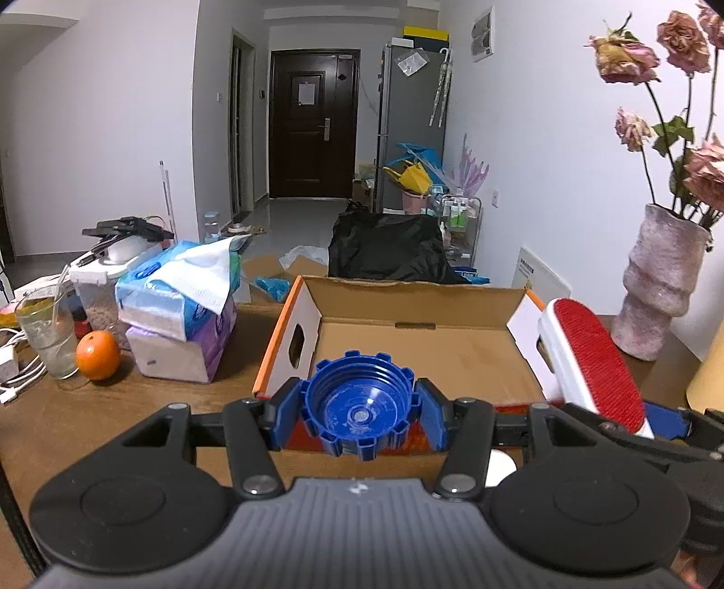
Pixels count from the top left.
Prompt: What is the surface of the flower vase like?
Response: It looks rough and uneven, with a mottled pale pinkish-grey finish.

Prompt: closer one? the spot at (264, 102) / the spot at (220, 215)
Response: Going with the spot at (220, 215).

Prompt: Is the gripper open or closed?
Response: Partly open, closed around an object

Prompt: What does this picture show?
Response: A black gripper holds a round blue ridged cap in front of an open box on a wooden table, with tissue packs, an orange and a vase of flowers nearby and a dark door in the background.

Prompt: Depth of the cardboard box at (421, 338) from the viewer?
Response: It's about 0.46 meters away.

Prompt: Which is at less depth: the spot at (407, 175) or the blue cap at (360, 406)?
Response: The blue cap at (360, 406) sits closer.

